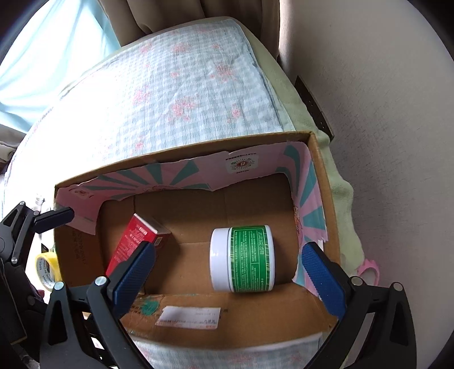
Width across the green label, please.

It's about 3 cm across.

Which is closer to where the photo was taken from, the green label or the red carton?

The green label is closer to the camera.

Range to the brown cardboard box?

I'd estimate 13 cm.

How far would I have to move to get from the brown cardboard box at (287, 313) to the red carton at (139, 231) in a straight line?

Approximately 18 cm.

